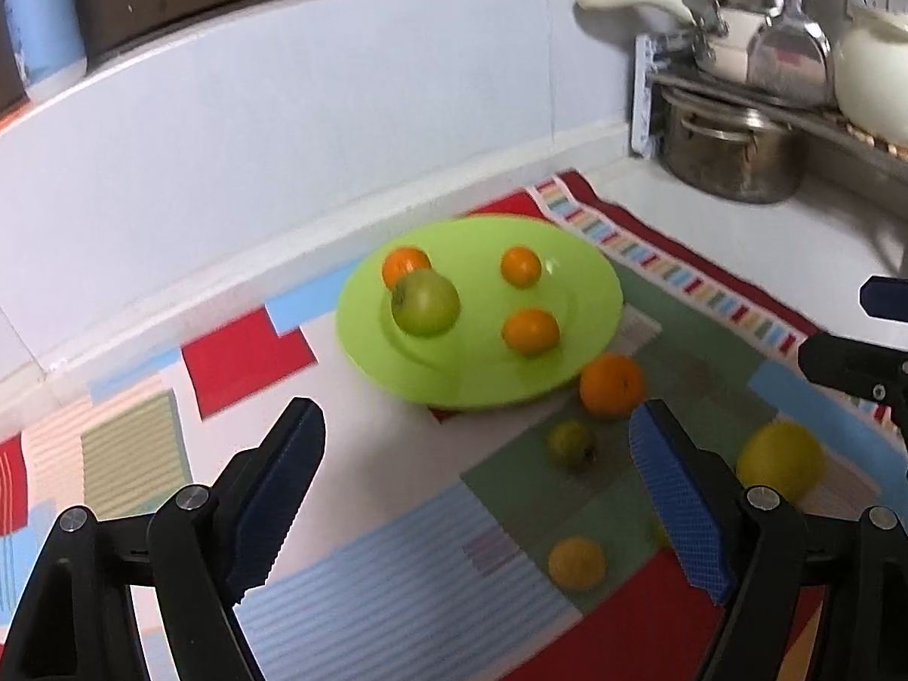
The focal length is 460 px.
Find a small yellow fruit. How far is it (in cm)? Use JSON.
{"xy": [577, 563], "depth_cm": 18.8}
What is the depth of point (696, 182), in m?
0.499
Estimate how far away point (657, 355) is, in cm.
31.4
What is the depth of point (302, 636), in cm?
17.6
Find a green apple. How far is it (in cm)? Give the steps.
Position in the image: (426, 304)
Edge pixels: (391, 303), (460, 303)
Apparent span = 460 - 391 = 69 px
Actual span: about 4.9 cm
Depth = focal length * actual span / apparent span = 460 * 4.9 / 69 = 32.7 cm
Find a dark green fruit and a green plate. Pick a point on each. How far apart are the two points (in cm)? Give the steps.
Dark green fruit: at (572, 445), depth: about 24.1 cm
Green plate: at (467, 366), depth: about 31.7 cm
Difference in the image plane: about 6.7 cm
Depth difference = 31.7 - 24.1 = 7.6 cm
Total distance = sqrt(difference in the image plane^2 + depth difference^2) = sqrt(6.7^2 + 7.6^2) = 10.1 cm
